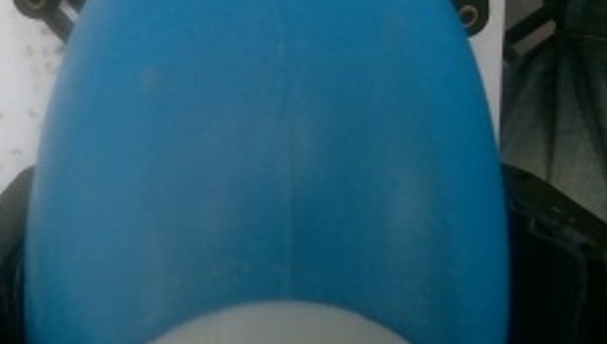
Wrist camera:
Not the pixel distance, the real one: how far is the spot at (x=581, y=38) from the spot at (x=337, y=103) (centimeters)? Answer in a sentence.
The distance from the spot at (x=581, y=38) to the spot at (x=337, y=103) is 47.3 centimeters.
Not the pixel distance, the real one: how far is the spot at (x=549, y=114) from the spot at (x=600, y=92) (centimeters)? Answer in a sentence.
The distance from the spot at (x=549, y=114) to the spot at (x=600, y=92) is 3.9 centimeters.
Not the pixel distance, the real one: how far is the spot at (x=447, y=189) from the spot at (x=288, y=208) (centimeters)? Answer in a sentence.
The distance from the spot at (x=447, y=189) to the spot at (x=288, y=208) is 1.9 centimeters.
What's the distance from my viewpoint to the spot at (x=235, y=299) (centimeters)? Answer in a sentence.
Along the camera's viewing axis, the spot at (x=235, y=299) is 6.5 centimeters out.
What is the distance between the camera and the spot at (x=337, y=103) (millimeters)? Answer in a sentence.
Looking through the camera, the spot at (x=337, y=103) is about 69 millimeters away.
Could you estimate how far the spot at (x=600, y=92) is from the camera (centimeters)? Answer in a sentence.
The distance from the camera to the spot at (x=600, y=92) is 47.3 centimeters.
